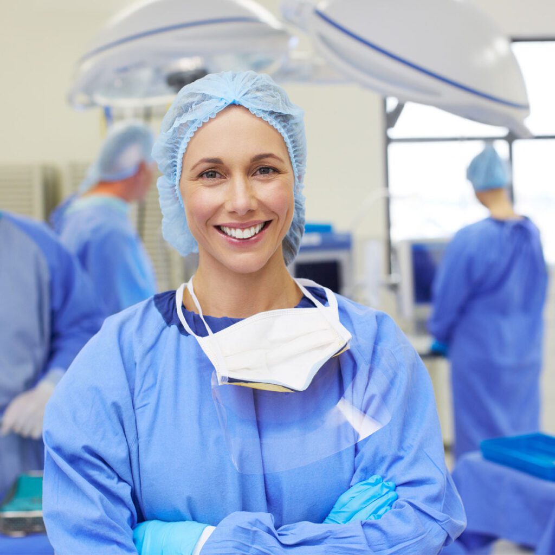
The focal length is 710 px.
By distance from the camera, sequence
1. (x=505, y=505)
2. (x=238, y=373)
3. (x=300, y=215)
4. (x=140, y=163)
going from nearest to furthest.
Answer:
(x=238, y=373) → (x=300, y=215) → (x=505, y=505) → (x=140, y=163)

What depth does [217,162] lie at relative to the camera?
1029 mm

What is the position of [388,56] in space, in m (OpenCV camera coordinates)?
(0.20, -0.39, 1.26)

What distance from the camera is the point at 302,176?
120 cm

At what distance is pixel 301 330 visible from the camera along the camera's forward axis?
1.08 meters

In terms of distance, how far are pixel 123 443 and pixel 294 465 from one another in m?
0.24

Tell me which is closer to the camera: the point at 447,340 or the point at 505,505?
the point at 505,505

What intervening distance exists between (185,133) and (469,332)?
2.62 m

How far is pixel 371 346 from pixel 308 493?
0.24 meters

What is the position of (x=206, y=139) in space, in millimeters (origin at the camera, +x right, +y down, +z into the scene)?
(-104, -203, 1041)

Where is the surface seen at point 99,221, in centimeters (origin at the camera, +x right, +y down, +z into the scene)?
(-68, -22, 273)

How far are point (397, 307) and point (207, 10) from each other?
8.66 ft

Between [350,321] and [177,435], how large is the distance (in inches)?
13.2

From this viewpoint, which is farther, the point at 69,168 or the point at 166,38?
the point at 69,168

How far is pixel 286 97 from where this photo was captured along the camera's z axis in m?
1.12

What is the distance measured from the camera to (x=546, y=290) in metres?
3.42

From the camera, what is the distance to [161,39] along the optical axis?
161cm

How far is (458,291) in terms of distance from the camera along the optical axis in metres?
3.36

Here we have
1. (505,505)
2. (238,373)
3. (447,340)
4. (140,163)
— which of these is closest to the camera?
(238,373)

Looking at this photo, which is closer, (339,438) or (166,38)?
(339,438)

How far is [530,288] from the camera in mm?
3355

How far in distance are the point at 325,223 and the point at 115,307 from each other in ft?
3.95

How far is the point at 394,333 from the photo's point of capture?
114 centimetres
